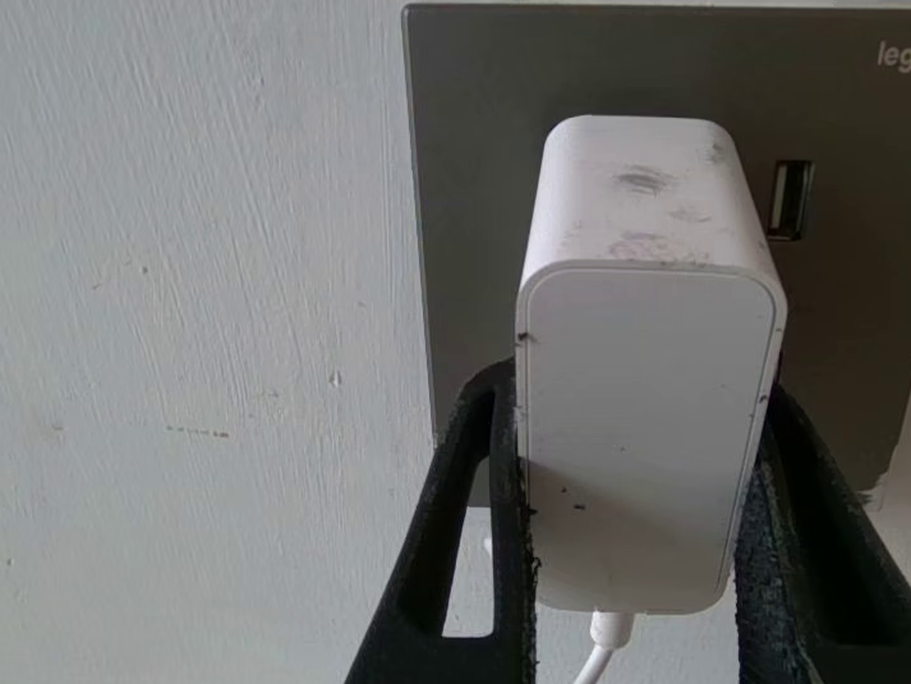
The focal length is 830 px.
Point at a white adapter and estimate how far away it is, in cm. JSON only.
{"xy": [649, 294], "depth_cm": 9.4}
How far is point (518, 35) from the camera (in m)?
0.124
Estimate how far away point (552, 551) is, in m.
0.115
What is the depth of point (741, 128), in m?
0.129
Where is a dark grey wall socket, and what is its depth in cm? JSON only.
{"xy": [837, 90], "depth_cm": 12.6}
